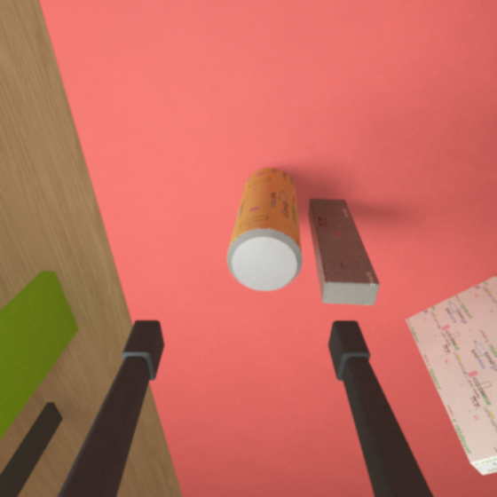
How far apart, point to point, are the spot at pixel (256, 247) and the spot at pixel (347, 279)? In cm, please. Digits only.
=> 6.6
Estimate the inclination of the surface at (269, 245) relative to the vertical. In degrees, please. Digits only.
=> 90
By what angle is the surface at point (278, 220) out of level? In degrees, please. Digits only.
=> 90
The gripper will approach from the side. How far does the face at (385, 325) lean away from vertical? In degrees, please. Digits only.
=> 90
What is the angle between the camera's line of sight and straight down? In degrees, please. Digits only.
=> 32
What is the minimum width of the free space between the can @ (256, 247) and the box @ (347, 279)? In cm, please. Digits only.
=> 1.6
